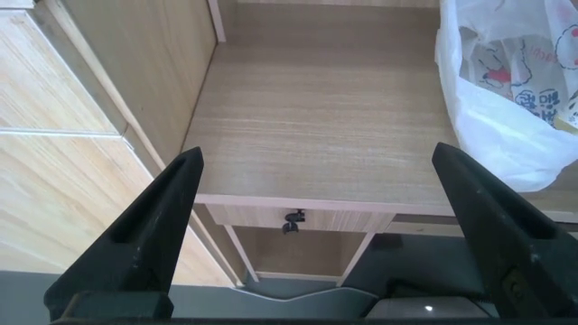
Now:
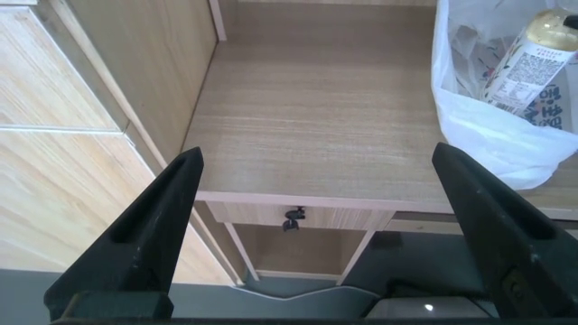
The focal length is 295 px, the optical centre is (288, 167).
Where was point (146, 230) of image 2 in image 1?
on the gripper
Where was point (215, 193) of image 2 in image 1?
[214, 196]
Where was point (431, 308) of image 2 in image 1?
[430, 308]
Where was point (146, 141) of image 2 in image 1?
[145, 144]
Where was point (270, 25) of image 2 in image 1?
[270, 26]
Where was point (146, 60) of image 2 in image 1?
[145, 62]
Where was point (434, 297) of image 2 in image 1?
[434, 297]
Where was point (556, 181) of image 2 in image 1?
[560, 184]
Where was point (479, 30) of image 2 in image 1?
[479, 31]
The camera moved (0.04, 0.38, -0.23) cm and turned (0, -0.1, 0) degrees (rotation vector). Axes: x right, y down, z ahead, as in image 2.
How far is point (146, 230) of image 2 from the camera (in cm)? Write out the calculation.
Match in image 1: it moves with the camera, so can't triangulate
Depth by eye: about 8.5 cm
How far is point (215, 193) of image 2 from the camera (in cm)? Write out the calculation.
Match in image 1: (214, 196)
Lens distortion: small
Corrected for the turn = (214, 196) rotated by (0, 0.1, 0) degrees = (215, 196)
Parallax in y = 196 - 193 = 3 px, too small to triangulate
Depth by eye: about 38.2 cm
